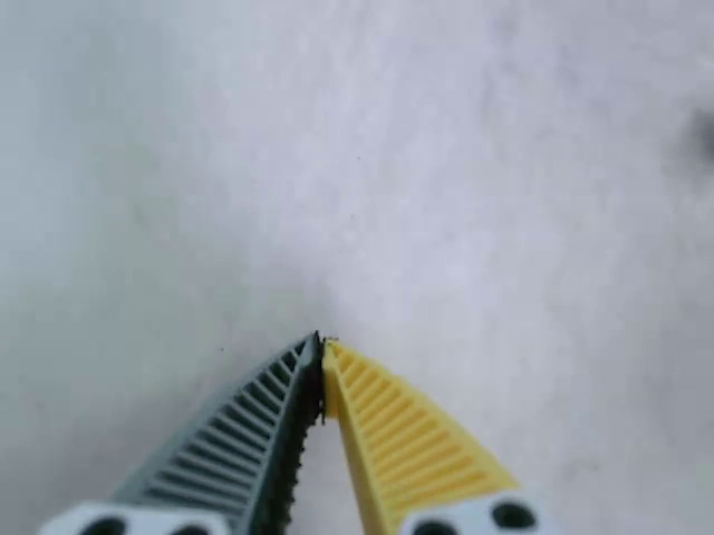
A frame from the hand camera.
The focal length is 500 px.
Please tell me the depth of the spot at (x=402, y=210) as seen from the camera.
I'd estimate 14.7 centimetres.

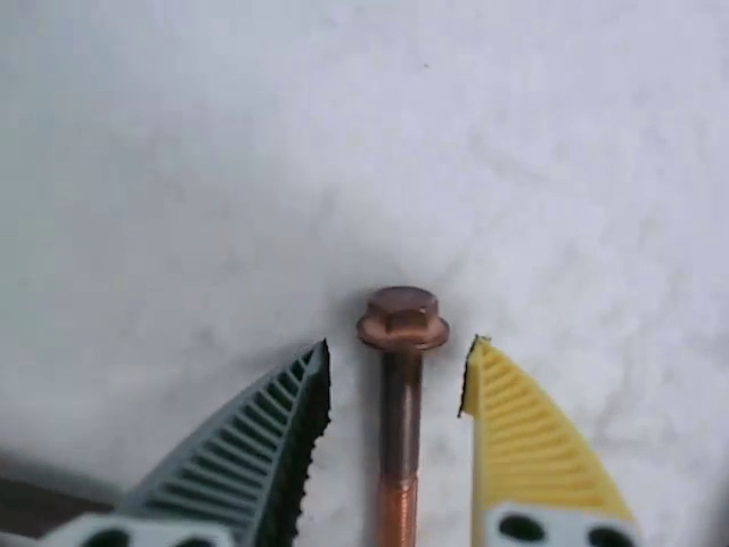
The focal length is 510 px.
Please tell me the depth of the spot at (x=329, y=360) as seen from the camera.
I'd estimate 12.5 centimetres.

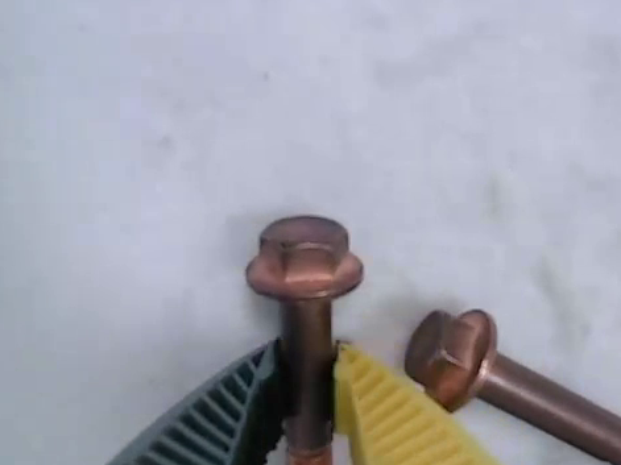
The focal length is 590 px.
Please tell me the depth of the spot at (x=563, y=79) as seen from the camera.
I'd estimate 10.7 centimetres.

